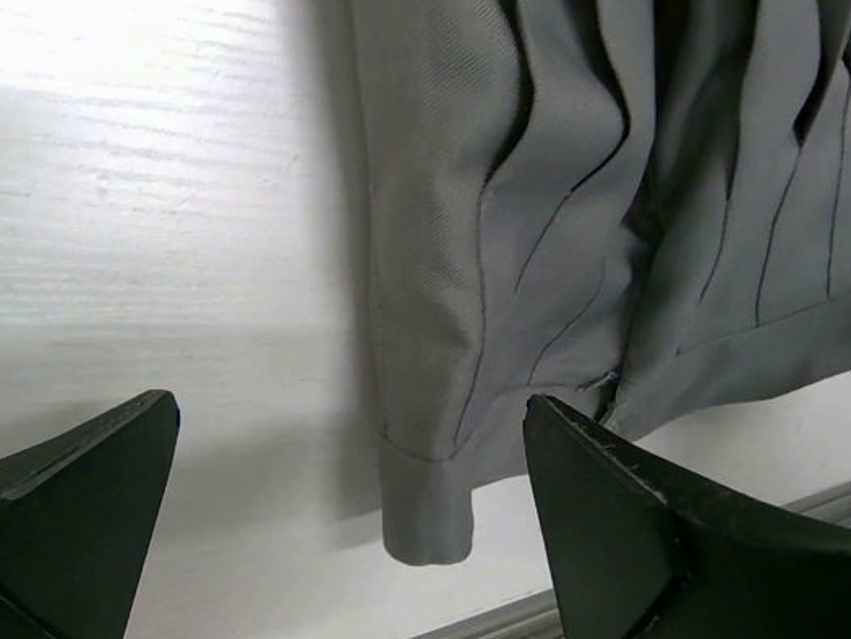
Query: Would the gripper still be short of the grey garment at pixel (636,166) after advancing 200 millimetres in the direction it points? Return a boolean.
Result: false
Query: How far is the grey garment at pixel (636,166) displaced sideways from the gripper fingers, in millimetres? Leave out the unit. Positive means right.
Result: 92
